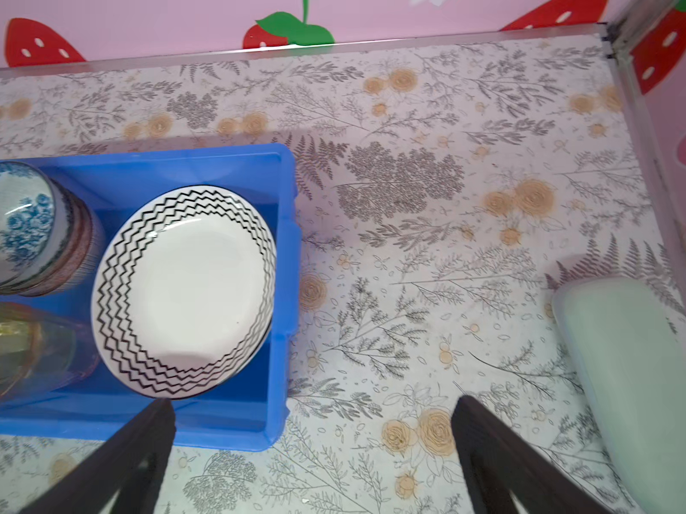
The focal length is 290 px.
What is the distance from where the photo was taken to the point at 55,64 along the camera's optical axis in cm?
45.5

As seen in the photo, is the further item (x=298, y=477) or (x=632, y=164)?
(x=632, y=164)

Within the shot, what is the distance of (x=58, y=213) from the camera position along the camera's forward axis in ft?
0.810

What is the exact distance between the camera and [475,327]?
12.68 inches

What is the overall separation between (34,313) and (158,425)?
11.07 inches

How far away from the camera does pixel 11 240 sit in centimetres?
27.6

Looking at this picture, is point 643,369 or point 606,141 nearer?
point 643,369

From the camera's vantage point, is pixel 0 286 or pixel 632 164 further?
pixel 632 164

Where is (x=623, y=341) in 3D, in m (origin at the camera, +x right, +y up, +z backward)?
(0.236, -0.067, -0.273)

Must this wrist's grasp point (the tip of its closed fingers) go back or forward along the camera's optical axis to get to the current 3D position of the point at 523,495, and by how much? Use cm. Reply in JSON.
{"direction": "back", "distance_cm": 2.5}

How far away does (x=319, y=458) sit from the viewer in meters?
0.290

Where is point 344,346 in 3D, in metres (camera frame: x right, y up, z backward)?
(0.000, -0.090, -0.317)

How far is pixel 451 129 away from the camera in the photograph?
1.269 ft

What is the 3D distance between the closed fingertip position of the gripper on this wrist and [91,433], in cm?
22.9

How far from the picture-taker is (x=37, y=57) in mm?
448

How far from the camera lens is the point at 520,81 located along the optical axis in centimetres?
40.3

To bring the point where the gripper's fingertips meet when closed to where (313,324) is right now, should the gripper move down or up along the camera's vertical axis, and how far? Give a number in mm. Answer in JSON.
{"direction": "down", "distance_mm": 23}

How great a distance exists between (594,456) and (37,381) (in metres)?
0.509

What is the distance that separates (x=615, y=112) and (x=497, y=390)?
0.351 m

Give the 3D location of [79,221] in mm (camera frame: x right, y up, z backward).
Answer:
(-274, 34, -272)

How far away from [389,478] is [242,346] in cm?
18.4

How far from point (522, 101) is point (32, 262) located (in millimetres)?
571

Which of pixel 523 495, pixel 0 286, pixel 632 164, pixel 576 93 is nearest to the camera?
pixel 523 495

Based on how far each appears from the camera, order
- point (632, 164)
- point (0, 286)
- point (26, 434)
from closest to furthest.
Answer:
1. point (26, 434)
2. point (0, 286)
3. point (632, 164)

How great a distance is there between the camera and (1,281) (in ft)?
0.807

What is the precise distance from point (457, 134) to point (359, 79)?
155 mm

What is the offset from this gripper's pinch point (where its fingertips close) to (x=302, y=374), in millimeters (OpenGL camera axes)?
(-34, -70, -216)
